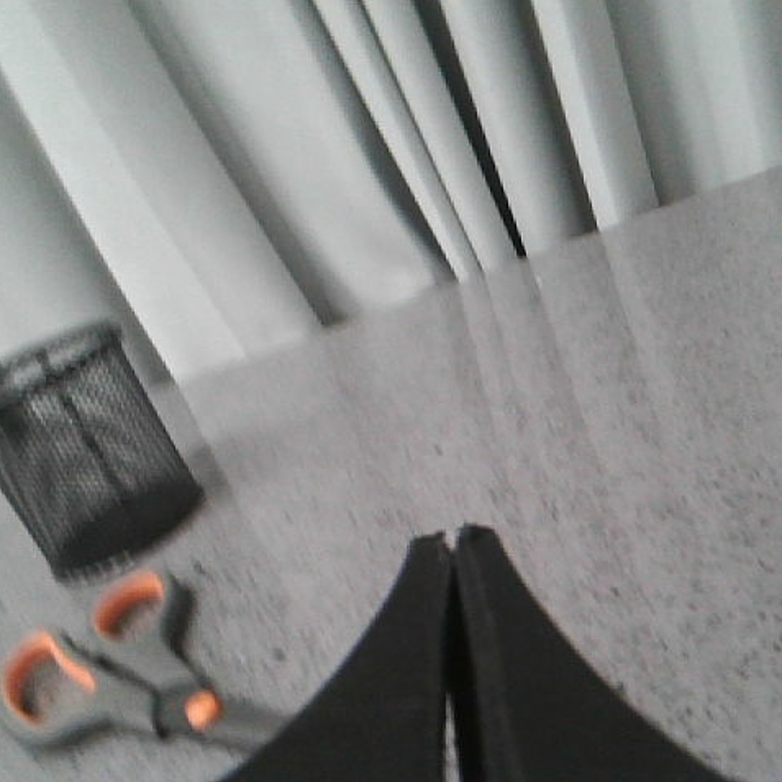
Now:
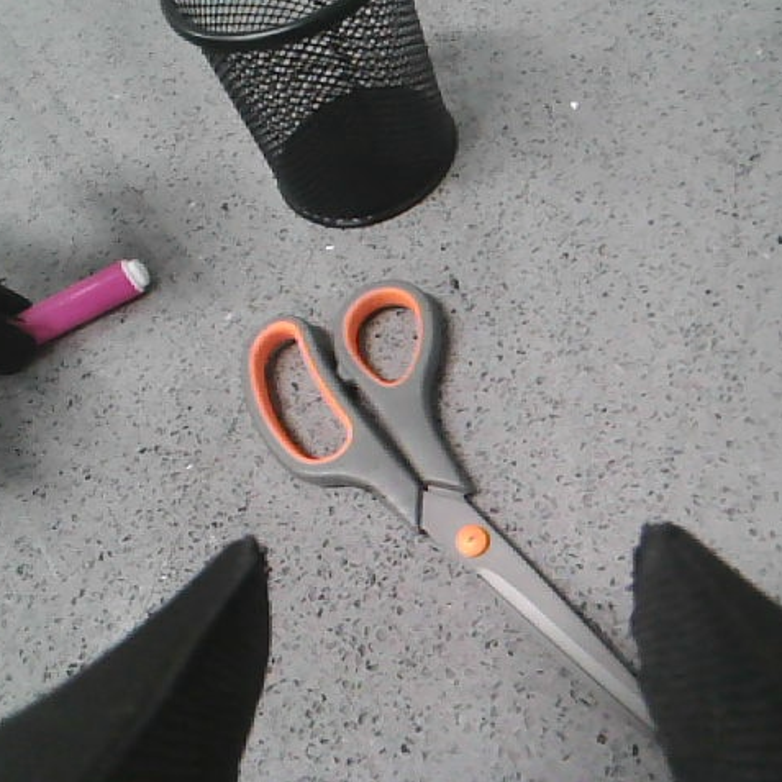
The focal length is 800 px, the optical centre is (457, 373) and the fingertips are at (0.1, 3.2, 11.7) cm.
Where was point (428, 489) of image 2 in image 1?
[166, 700]
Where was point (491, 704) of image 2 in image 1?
out of view
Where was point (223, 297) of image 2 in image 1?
out of view
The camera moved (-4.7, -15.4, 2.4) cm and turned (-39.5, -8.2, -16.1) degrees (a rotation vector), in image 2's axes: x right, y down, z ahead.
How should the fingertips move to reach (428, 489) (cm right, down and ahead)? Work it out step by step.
In image 1: (166, 700)
Lens distortion: small
With the camera's turn undone = (166, 700) rotated by (39.5, 8.2, 16.1) degrees = (296, 54)
Parallax in y = 54 − 489 = -435 px
Pixels from centre = 54 − 373 = -319 px
Depth = (focal length × move down − pixels from centre × move ahead) / parallax = (800 × (-15.4) − (-319) × 2.4) / (-435) = (-12320 − (-765.6)) / (-435) = -11554.4 / (-435) = 26.6 cm
Right of the camera = (x − centre x) × depth / focal length = (428 − 457) × 26.6 / 800 = -1.0 cm
Down from the camera = (y − centre y) × depth / focal length = (489 − 373) × 26.6 / 800 = 3.9 cm
Offset = (right, down, depth) − fingertips = (-1.0, 3.9, 26.6) − (0.1, 3.2, 11.7) = (-1.1, 0.7, 14.9) cm
Between the fingers? no
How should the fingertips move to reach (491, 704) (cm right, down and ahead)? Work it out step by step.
In image 1: out of view, so can't triangulate
Estimated depth ≈ 23.1 cm
Right of the camera = (x − centre x) × depth / focal length = (491 − 457) × 23.1 / 800 = 1.0 cm
Down from the camera = (y − centre y) × depth / focal length = (704 − 373) × 23.1 / 800 = 9.6 cm
Offset = (right, down, depth) − fingertips = (1.0, 9.6, 23.1) − (0.1, 3.2, 11.7) = (0.9, 6.4, 11.4) cm
Between the fingers? no
